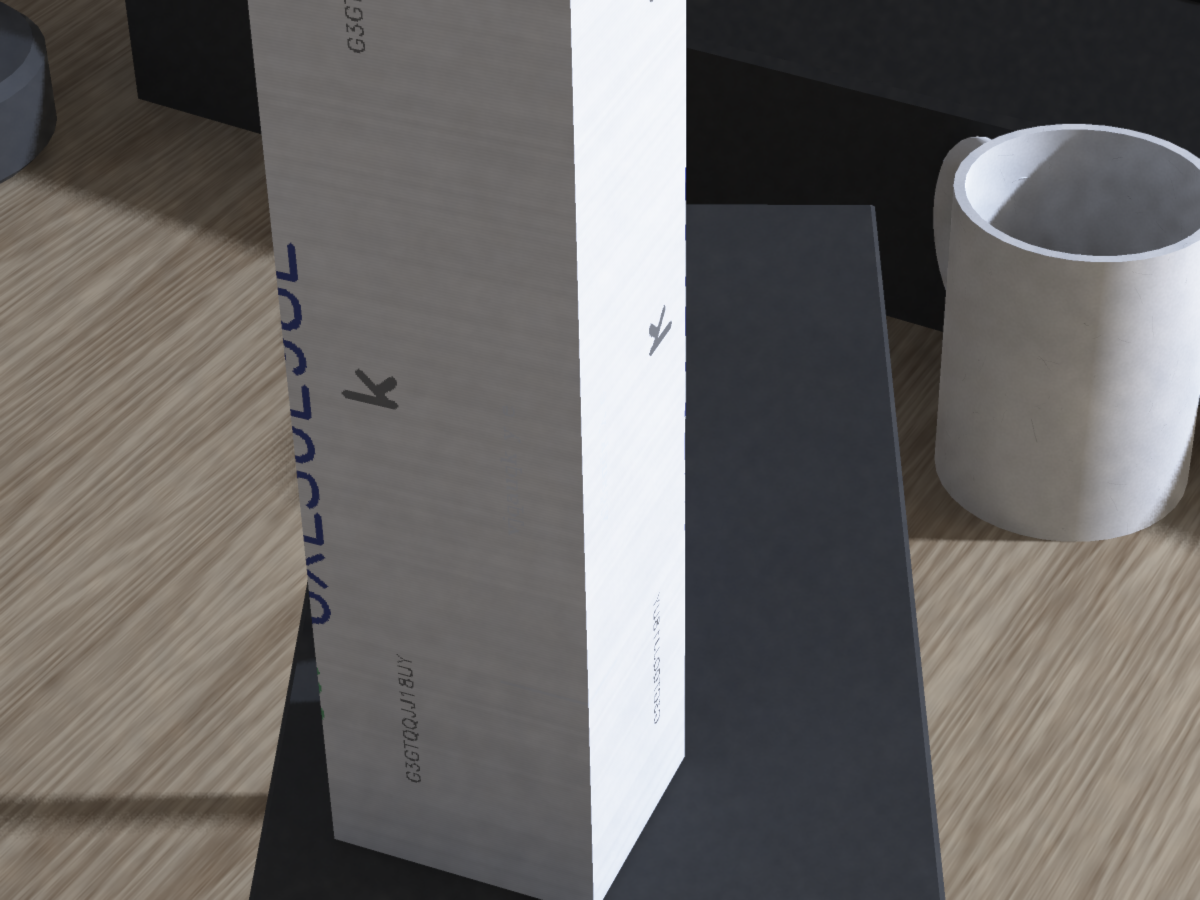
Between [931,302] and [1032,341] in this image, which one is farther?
[931,302]

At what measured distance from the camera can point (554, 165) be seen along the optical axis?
0.342 metres

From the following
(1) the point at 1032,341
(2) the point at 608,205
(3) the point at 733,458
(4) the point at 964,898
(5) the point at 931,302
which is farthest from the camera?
(5) the point at 931,302

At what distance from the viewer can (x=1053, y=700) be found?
27.21 inches

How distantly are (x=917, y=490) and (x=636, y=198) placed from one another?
41.0cm

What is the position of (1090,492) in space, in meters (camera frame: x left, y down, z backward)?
(-0.133, 0.012, -0.734)

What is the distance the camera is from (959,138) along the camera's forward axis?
2.584ft

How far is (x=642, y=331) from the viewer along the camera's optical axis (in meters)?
0.379

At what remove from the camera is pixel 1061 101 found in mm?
937

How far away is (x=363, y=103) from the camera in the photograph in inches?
13.70

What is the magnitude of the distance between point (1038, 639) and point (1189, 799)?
6.7 cm

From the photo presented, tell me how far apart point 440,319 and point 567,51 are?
0.158 feet

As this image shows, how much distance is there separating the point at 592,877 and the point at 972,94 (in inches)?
22.66

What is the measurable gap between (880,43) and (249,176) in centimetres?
23.4

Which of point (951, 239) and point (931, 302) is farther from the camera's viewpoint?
point (931, 302)

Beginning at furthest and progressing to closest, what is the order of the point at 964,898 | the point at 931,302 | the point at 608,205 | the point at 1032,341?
the point at 931,302, the point at 1032,341, the point at 964,898, the point at 608,205

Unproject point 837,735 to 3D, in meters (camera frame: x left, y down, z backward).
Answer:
(-0.040, 0.048, -0.452)

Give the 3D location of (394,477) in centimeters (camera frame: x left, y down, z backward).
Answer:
(2.9, 0.4, -38.3)

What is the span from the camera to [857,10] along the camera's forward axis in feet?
3.263

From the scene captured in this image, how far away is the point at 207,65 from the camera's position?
36.60 inches

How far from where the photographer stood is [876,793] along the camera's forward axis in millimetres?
441

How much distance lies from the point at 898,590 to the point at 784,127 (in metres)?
0.357

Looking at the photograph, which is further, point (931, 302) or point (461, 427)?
point (931, 302)
